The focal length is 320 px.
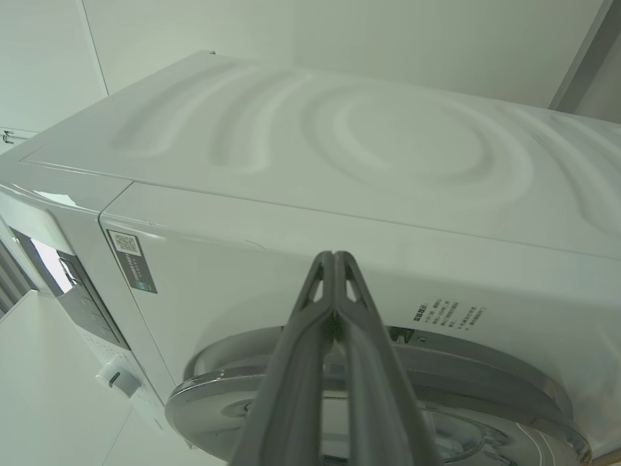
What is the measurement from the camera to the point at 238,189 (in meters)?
0.250

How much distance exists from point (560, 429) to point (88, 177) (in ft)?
1.355

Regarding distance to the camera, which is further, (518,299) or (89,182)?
(89,182)

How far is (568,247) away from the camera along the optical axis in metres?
0.244

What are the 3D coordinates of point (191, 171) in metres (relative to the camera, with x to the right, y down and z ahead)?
(-0.095, -0.049, 0.261)

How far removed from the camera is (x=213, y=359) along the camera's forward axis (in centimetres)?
27.5

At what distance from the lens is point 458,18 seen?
645 millimetres

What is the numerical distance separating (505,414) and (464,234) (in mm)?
137

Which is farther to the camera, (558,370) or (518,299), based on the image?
(558,370)

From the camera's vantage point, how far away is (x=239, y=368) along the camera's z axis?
249 millimetres

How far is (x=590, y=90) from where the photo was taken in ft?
2.234

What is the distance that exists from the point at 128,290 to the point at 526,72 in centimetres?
84.0

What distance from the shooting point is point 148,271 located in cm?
23.5

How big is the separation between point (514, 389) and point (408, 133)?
28.7 cm

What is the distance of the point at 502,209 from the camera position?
274 millimetres

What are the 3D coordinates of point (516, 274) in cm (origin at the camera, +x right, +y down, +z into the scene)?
(14.4, 2.8, 21.2)

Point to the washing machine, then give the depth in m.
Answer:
[401, 147], 0.347 m

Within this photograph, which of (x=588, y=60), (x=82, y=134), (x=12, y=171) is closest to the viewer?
(x=12, y=171)
